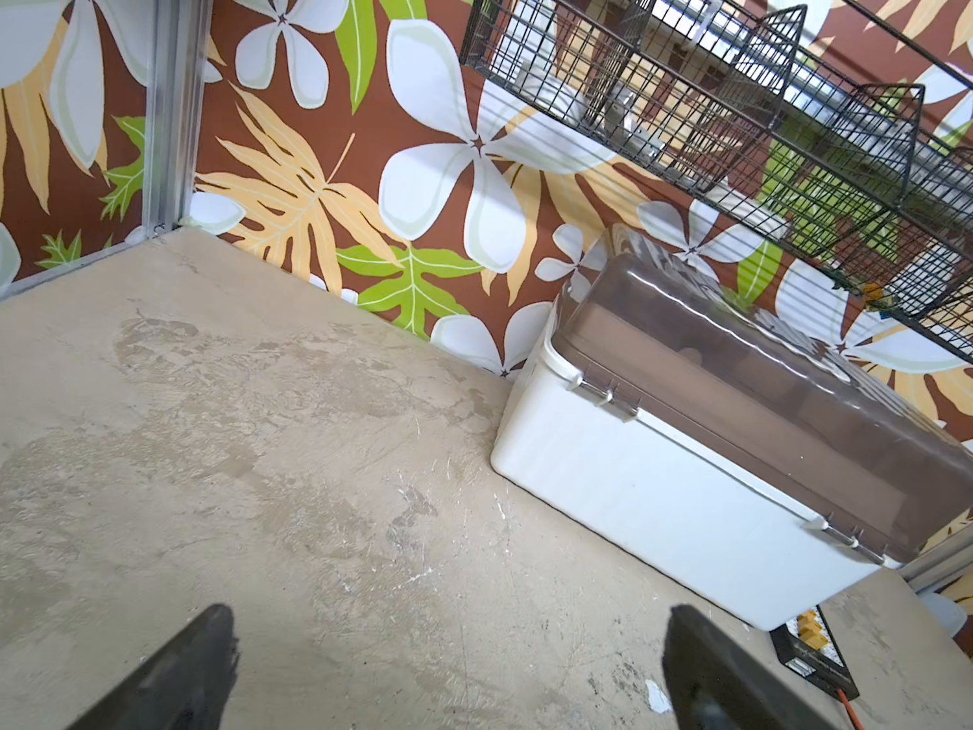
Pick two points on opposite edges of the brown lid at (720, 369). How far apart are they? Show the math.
Actual span ≈ 31.0 cm
Endpoints: (590, 290), (957, 515)
Span in pixels = sqrt((957 - 590)^2 + (515 - 290)^2) = 430 px
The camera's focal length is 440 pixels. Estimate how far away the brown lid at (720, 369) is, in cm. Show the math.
Depth = focal length * actual span / span in pixels = 440 * 31.0 / 430 = 31.7 cm
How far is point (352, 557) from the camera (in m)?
0.302
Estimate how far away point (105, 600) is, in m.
0.226
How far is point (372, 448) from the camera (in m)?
0.385
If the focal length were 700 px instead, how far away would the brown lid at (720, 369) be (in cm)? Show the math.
Depth = focal length * actual span / span in pixels = 700 * 31.0 / 430 = 50.5 cm
